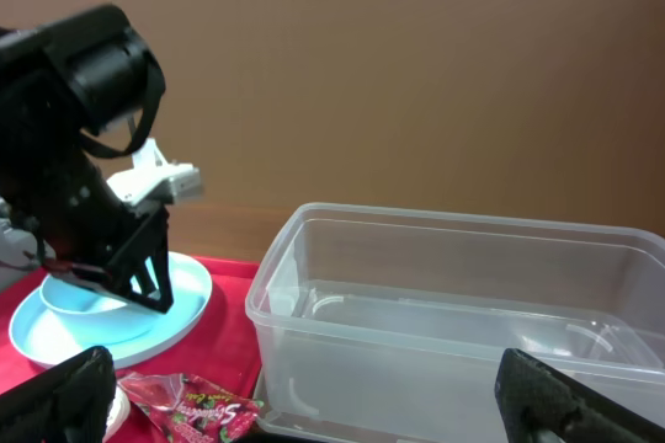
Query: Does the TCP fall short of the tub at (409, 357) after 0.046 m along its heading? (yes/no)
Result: yes
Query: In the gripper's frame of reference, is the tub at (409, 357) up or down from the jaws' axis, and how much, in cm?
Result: down: 10.1 cm
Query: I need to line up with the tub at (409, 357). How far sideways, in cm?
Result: right: 6.1 cm
